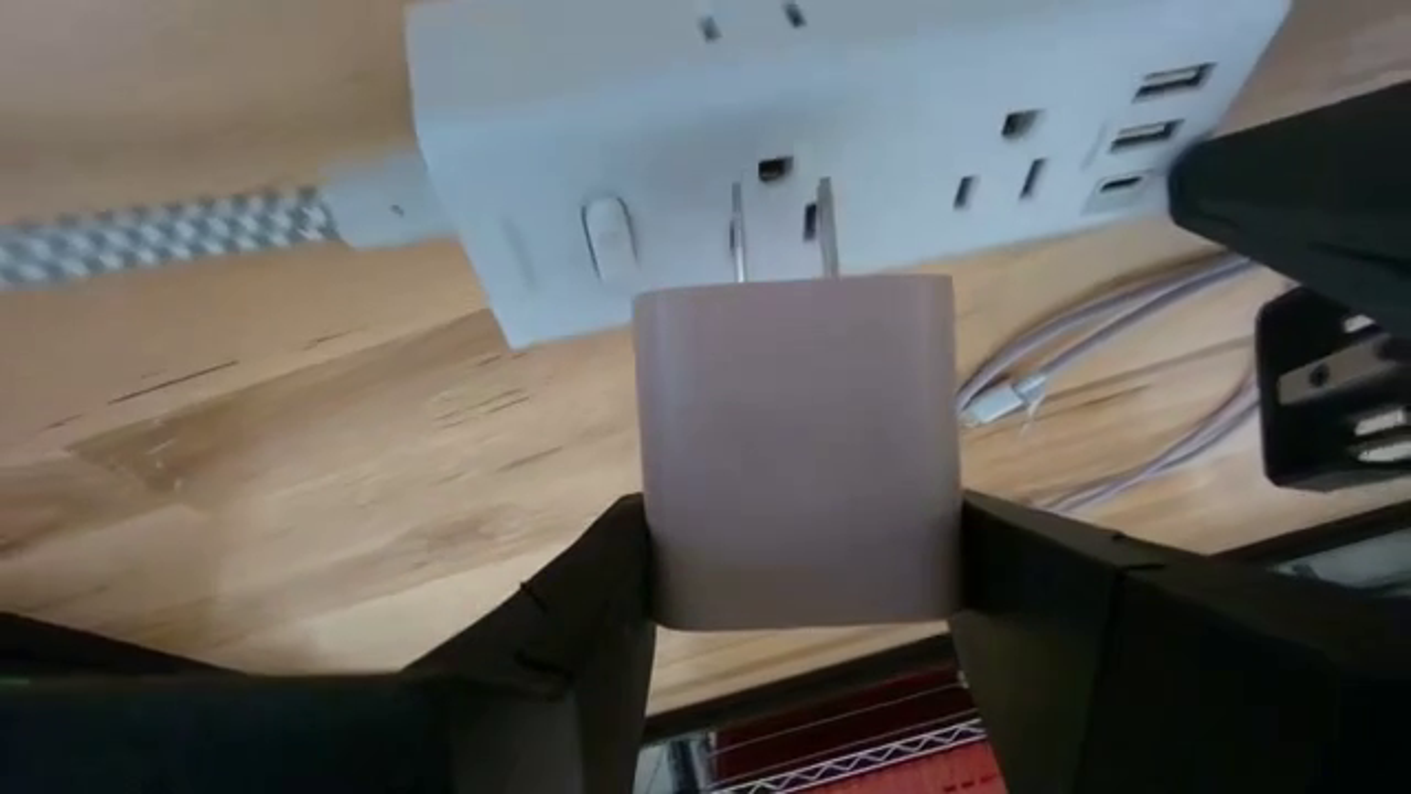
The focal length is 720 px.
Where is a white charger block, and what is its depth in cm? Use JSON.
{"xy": [796, 371], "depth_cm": 8.5}
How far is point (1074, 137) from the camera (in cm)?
11.7
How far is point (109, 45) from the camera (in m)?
0.104
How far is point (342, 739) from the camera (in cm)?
3.5
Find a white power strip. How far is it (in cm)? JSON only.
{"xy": [997, 117], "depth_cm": 11.0}
